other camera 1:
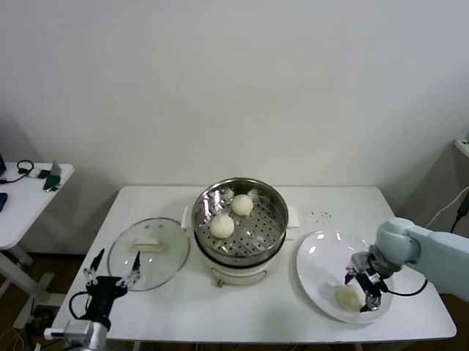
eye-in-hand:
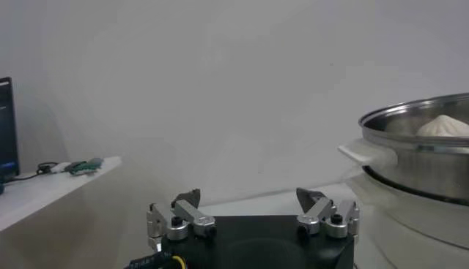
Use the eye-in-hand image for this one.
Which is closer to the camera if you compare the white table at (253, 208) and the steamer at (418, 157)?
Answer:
The steamer.
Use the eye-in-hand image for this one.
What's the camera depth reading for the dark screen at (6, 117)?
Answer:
572 mm.
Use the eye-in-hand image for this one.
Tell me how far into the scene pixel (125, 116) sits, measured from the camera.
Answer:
672 mm.
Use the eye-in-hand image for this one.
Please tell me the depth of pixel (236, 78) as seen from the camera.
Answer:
637 mm.
